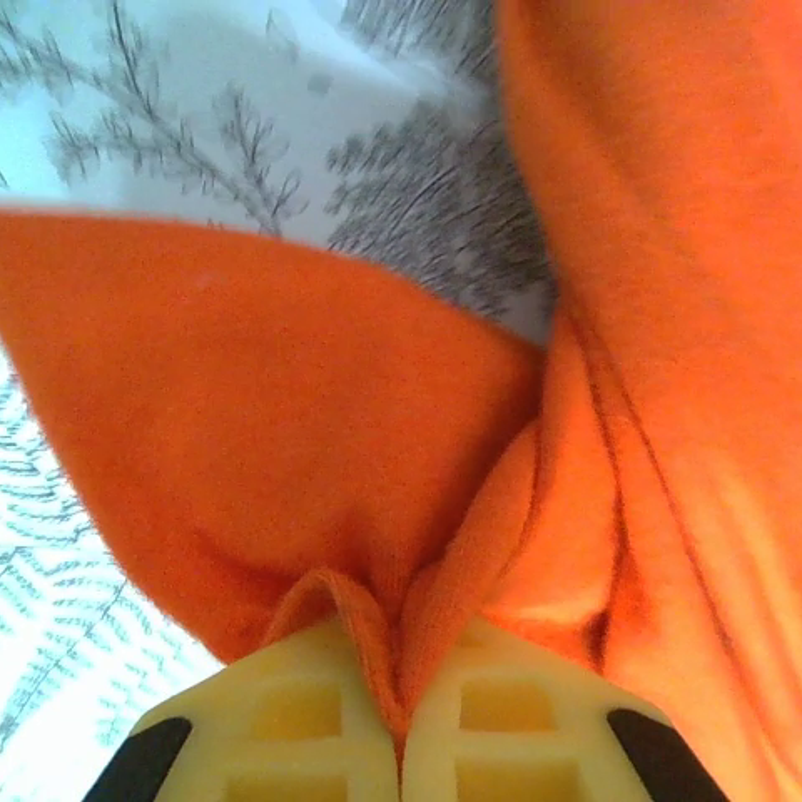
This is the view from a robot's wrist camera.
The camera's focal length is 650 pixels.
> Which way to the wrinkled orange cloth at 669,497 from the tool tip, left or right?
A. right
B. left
A
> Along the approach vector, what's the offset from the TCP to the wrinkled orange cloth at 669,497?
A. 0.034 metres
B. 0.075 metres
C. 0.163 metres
A
